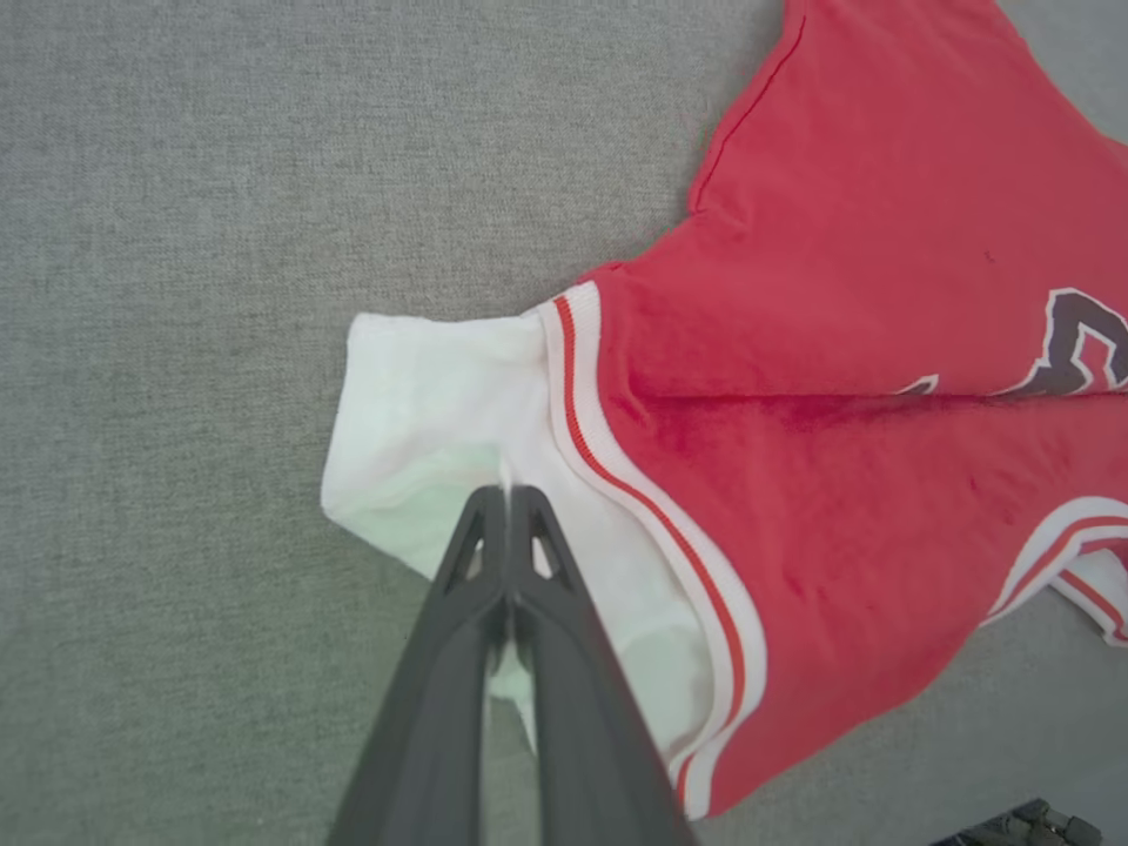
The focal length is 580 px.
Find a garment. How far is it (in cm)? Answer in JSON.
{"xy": [928, 248], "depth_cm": 21.0}
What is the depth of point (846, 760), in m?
0.170
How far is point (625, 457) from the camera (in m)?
0.153
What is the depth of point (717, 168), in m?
0.192
